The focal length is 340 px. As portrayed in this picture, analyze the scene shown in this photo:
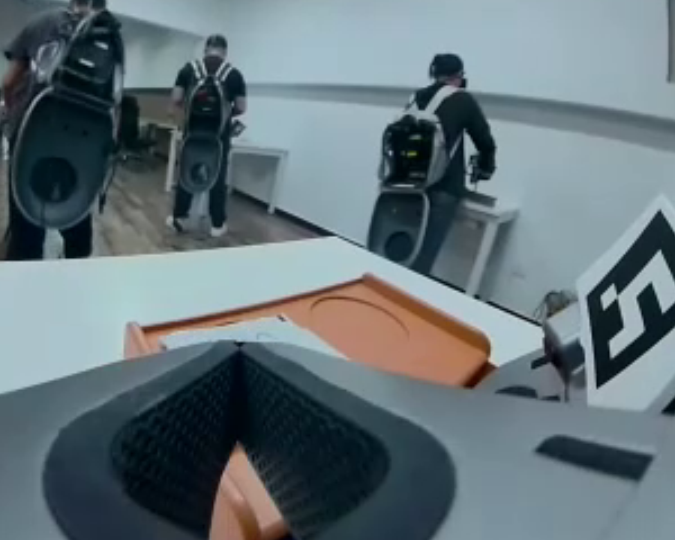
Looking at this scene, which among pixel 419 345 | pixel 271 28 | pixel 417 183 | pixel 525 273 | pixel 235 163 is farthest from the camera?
pixel 235 163

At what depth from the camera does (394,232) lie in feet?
6.314

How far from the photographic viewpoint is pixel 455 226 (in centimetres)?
256.7

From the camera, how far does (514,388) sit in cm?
19.8

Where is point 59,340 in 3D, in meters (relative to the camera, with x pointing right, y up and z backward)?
(-0.229, -0.076, -0.236)

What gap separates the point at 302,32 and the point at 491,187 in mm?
2327

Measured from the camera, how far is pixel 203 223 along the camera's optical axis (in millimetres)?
2809

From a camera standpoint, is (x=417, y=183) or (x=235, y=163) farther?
(x=235, y=163)

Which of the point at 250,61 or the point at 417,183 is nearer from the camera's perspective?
the point at 417,183

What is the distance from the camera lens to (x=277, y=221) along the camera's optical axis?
3413 mm

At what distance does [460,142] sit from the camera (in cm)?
180.5

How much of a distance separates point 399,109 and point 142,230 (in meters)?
2.266

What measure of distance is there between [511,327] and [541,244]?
2074mm

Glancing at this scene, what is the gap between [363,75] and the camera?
267.3 centimetres

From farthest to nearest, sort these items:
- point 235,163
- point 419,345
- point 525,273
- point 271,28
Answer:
point 235,163 > point 271,28 > point 525,273 > point 419,345

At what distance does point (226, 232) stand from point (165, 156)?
2971 mm

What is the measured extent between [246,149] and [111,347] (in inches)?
122.45

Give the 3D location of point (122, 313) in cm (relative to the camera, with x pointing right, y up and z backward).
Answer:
(-21.0, -5.5, -30.4)

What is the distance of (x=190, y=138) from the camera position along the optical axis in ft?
7.093

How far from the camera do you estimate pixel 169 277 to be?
39.6 cm

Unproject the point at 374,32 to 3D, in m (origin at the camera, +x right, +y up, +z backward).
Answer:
(0.423, 1.947, -2.481)

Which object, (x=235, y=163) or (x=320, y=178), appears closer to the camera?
(x=320, y=178)

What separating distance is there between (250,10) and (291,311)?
4381 mm
